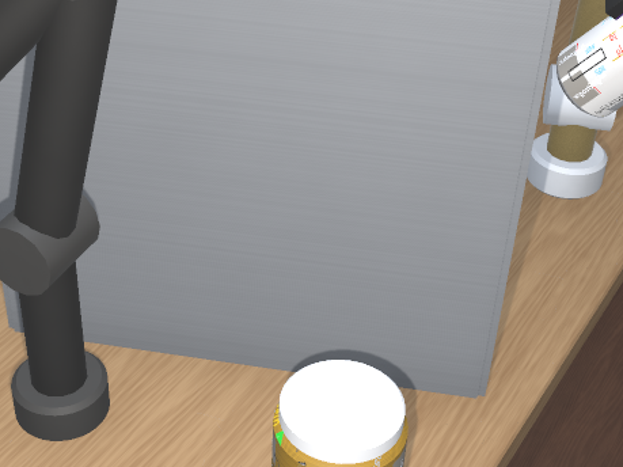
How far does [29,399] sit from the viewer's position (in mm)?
850

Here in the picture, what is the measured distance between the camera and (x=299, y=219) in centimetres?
84.1

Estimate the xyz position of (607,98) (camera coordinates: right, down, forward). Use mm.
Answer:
(190, -87, 764)

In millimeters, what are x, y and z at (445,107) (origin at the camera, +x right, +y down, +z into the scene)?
(87, -82, 767)

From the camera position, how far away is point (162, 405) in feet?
2.950

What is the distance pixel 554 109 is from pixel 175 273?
0.404 metres

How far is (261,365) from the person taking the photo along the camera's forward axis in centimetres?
93.6

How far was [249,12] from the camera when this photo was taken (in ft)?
2.450

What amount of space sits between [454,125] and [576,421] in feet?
3.528

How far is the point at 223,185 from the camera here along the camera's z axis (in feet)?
2.732

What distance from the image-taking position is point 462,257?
2.753 feet

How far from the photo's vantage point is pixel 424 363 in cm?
90.7

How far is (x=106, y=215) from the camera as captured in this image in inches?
34.09

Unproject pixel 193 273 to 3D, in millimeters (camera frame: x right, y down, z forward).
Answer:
(-89, 30, 888)
